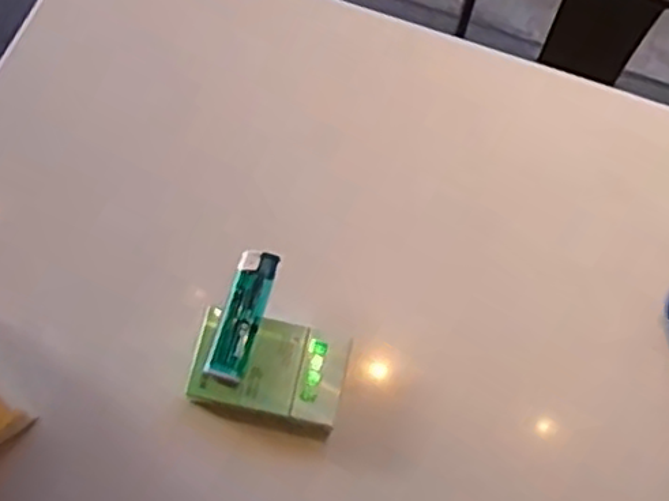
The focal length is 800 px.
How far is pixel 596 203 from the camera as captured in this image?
0.56 meters

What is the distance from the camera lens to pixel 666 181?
21.64 inches

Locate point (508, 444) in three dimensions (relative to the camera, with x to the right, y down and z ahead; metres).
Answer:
(0.116, 0.129, 0.533)

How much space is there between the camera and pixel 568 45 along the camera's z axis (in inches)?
40.64

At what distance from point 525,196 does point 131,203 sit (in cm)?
27.2

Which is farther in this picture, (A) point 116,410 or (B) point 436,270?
(B) point 436,270

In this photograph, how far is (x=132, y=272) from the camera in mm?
527

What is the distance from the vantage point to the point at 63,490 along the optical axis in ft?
1.59

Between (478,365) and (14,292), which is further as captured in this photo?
(478,365)

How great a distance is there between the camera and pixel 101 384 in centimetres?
50.5

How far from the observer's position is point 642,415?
517 mm

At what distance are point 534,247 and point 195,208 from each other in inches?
9.27

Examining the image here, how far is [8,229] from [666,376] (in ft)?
1.41

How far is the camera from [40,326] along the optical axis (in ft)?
1.63

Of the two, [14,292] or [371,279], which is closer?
[14,292]

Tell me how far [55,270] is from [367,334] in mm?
211

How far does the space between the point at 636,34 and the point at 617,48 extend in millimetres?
27

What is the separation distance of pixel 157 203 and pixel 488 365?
250mm

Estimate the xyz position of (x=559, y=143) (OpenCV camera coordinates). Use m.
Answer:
(0.159, -0.076, 0.568)

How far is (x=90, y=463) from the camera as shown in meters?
0.49

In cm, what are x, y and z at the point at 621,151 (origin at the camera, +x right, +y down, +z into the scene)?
(20.1, -6.9, 56.1)
